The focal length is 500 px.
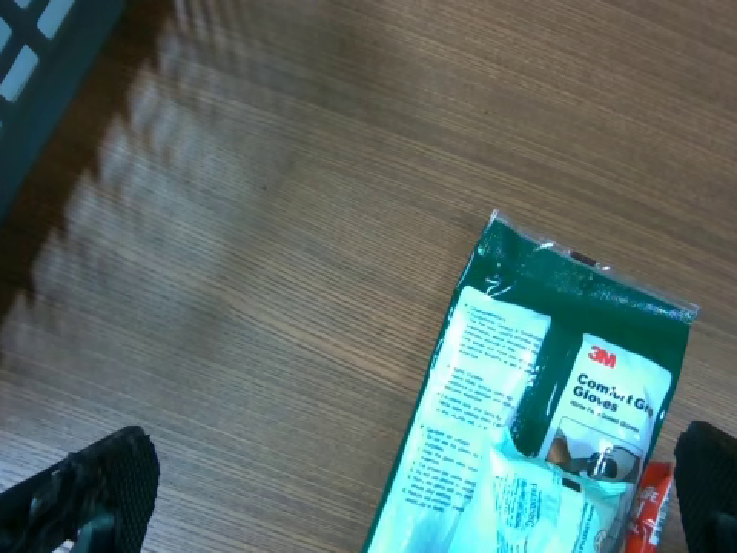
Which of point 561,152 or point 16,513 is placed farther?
point 561,152

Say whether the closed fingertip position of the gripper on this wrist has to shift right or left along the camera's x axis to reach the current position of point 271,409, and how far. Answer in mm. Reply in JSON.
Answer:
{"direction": "left", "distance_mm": 60}

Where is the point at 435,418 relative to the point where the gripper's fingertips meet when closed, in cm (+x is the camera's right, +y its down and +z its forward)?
(2.6, 3.9, 15.9)

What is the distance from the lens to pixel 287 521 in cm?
26.3

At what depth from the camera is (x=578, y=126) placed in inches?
11.83

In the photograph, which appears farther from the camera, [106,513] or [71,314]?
[71,314]

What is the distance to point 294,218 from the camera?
0.29 meters

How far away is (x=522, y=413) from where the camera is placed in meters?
0.26

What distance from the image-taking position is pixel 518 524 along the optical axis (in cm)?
21.6

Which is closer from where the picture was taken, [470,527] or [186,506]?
[470,527]

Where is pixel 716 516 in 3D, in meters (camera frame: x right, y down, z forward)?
(0.055, 0.038, 0.072)

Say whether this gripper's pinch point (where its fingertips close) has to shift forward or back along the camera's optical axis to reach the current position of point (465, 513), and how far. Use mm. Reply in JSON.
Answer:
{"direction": "forward", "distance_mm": 146}

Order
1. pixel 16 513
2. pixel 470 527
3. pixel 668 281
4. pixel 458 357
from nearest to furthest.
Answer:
pixel 16 513 → pixel 470 527 → pixel 458 357 → pixel 668 281

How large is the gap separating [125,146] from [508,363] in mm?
249

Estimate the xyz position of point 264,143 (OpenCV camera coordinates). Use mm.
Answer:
(-60, -78, 300)

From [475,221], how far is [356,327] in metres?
0.09

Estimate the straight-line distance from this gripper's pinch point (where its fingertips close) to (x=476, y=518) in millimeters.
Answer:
163

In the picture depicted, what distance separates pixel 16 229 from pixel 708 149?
0.41 m

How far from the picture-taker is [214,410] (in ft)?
0.90

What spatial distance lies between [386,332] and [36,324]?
0.614 feet

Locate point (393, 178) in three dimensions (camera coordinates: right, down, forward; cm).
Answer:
(1.6, -5.8, 29.5)

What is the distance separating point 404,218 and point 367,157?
4.3 cm

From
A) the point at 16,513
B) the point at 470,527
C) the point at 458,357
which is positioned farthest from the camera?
the point at 458,357

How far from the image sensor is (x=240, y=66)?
309 millimetres

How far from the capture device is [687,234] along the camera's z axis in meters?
0.29

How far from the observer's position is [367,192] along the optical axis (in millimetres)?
294

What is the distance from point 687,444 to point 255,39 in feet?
1.03
